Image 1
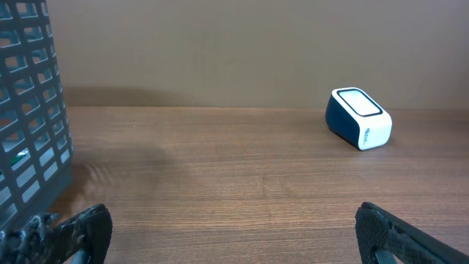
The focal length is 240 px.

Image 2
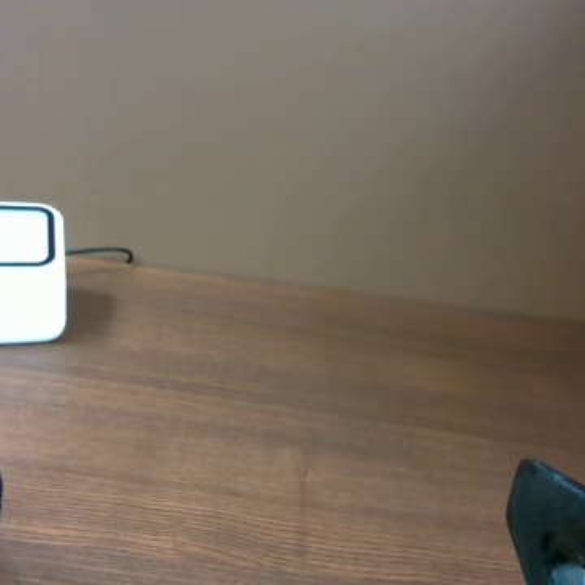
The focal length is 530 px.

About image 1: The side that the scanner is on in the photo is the right.
